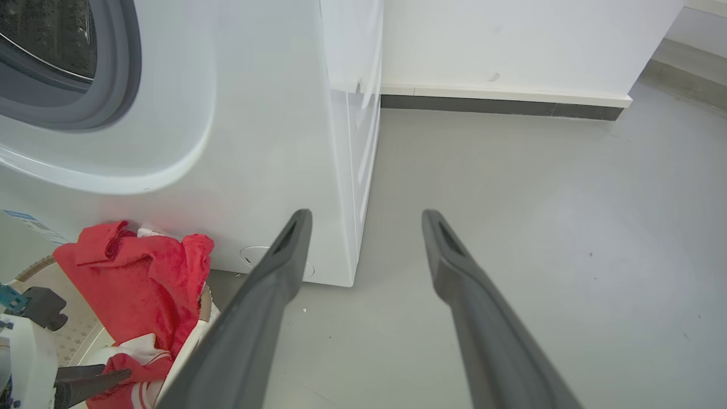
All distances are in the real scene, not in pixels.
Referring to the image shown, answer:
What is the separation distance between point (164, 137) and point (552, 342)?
0.597 meters

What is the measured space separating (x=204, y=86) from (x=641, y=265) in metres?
0.751

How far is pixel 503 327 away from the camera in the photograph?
2.59 inches

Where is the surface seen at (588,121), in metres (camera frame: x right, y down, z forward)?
(0.658, -0.228, 0.788)

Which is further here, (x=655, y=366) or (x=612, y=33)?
(x=612, y=33)

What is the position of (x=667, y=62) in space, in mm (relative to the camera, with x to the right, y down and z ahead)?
(1087, -489, 918)

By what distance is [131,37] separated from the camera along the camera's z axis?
0.671ft

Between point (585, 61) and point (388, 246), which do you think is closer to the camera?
point (388, 246)

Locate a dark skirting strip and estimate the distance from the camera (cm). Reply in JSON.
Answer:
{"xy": [500, 106], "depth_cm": 80.5}

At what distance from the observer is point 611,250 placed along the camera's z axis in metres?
0.530

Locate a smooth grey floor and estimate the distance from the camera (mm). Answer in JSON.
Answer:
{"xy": [539, 238], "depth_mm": 553}

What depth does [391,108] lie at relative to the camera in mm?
872

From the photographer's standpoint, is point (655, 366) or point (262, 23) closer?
point (262, 23)

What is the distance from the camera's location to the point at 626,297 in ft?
1.536

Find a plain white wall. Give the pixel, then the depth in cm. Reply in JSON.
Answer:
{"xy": [512, 40], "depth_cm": 67.5}

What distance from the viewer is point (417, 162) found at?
70.5 centimetres

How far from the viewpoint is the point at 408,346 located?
0.432 m

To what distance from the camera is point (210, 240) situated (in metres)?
0.360

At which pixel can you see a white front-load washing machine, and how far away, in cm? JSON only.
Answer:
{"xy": [267, 148], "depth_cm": 24.6}

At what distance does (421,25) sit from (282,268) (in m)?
0.785

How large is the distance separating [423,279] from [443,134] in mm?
439
